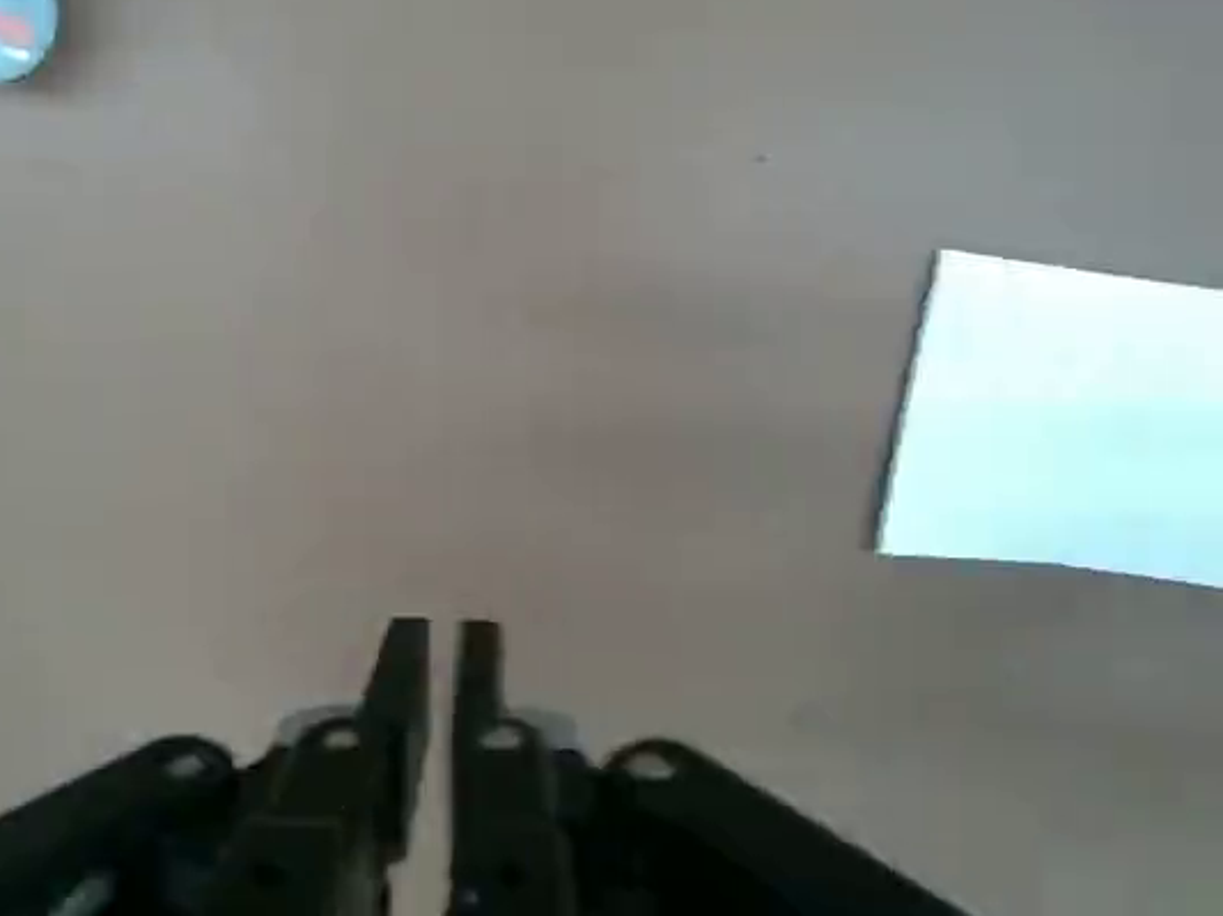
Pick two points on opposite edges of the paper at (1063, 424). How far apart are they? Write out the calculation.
Actual size ≈ 21.0 cm
Endpoints: (1050, 563), (1078, 272)
Apparent size = √((1078 - 1050)² + (563 - 272)²) = 292 px
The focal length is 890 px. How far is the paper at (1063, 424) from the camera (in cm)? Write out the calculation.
Distance = focal length · actual size / apparent size = 890 · 21.0 / 292 = 64.0 cm
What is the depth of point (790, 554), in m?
0.618
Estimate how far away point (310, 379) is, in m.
0.559
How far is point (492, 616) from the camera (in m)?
0.604
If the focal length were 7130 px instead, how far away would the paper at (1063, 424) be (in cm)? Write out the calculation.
Distance = focal length · actual size / apparent size = 7130 · 21.0 / 292 = 512.8 cm
